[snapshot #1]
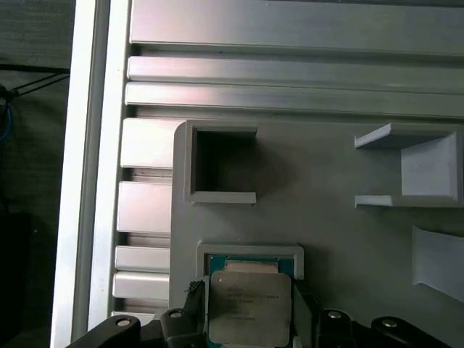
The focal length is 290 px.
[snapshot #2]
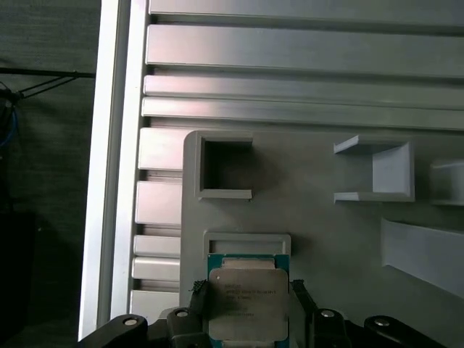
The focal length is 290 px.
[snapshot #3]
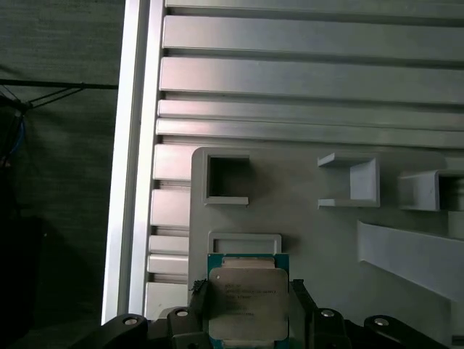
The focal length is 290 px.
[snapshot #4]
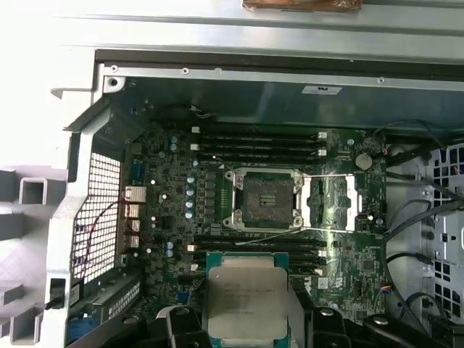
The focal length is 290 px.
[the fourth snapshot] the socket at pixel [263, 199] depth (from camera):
33.8 cm
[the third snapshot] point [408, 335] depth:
9.7 cm
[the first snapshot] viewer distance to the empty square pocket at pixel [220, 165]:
16.9 cm
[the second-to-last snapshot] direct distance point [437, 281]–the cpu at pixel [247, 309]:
10.0 cm
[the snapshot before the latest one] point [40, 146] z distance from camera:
111.1 cm
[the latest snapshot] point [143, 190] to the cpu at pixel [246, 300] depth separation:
15.8 cm
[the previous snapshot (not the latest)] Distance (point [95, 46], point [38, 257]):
84.6 cm
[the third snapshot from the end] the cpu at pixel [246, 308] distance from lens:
15.0 cm
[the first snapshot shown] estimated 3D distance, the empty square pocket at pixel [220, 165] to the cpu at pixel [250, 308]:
8.0 cm
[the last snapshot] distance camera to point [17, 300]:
34.2 cm
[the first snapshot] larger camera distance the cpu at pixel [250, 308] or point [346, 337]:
The cpu at pixel [250, 308]
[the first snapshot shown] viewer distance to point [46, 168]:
102.9 cm
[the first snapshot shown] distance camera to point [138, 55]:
18.5 cm
